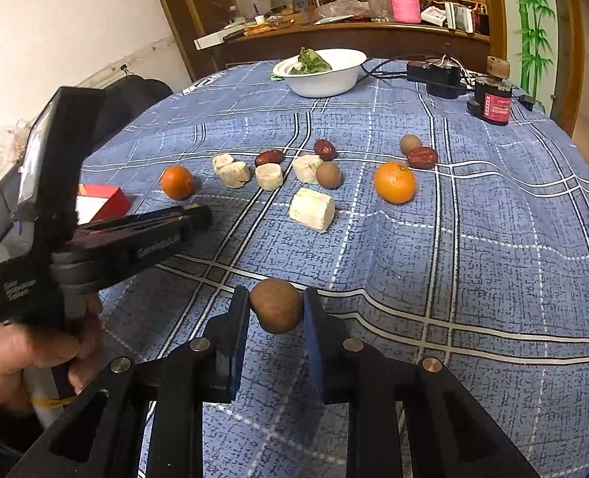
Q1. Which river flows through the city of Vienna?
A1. The Danube

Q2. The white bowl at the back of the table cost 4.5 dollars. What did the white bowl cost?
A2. 4.5 dollars

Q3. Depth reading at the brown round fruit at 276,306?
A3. 106 millimetres

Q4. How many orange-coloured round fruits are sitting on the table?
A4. Two

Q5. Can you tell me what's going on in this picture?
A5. A black gripper holds a round brown item above a table with a blue patterned cloth, where fruit, pale chunks and a white bowl of greens are laid out, while a hand holds another device at the left.

